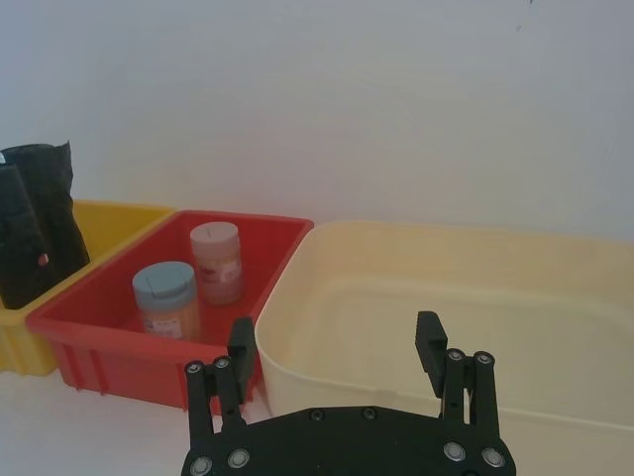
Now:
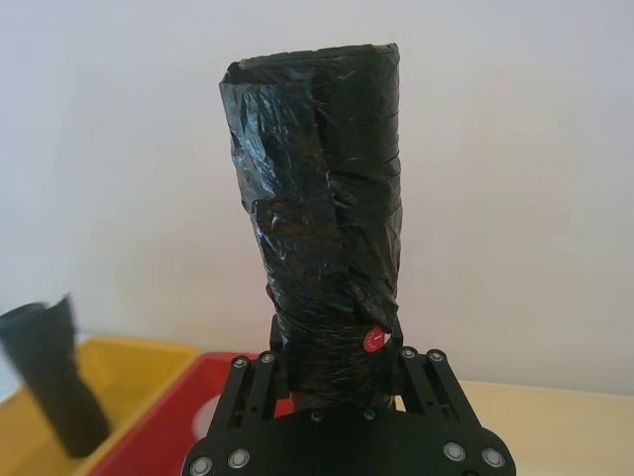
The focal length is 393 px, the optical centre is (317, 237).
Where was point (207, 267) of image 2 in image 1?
[175, 152]
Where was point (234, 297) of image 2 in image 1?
[197, 179]
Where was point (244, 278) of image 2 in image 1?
[208, 162]
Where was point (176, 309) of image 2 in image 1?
[139, 192]
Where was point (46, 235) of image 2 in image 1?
out of view
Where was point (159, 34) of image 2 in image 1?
out of view
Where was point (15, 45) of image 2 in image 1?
out of view
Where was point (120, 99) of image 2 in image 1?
out of view
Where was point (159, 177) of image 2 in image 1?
[140, 65]
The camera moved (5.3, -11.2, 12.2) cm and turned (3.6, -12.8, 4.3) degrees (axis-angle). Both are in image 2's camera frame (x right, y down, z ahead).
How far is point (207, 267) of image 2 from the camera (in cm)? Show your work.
In image 1: (175, 152)
Lens distortion: small
Without the rotation = (175, 152) rotated by (-3.6, 12.8, -4.3) degrees = (265, 188)
Shift in y = 188 - 267 = -79 px
Pixels from centre = 188 - 237 = -49 px
Depth = (focal length · move down - pixels from centre · move ahead) / shift = (393 · (-11.2) - (-49) · 12.2) / (-79) = (-4401.6 - (-597.8)) / (-79) = -3803.8 / (-79) = 48.1 cm
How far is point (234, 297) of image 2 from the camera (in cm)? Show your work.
In image 1: (197, 179)
Lens distortion: small
Without the rotation = (197, 179) rotated by (-3.6, 12.8, -4.3) degrees = (286, 211)
Shift in y = 211 - 297 = -86 px
Pixels from centre = 211 - 237 = -26 px
Depth = (focal length · move down - pixels from centre · move ahead) / shift = (393 · (-11.2) - (-26) · 12.2) / (-86) = (-4401.6 - (-317.2)) / (-86) = -4084.4 / (-86) = 47.5 cm
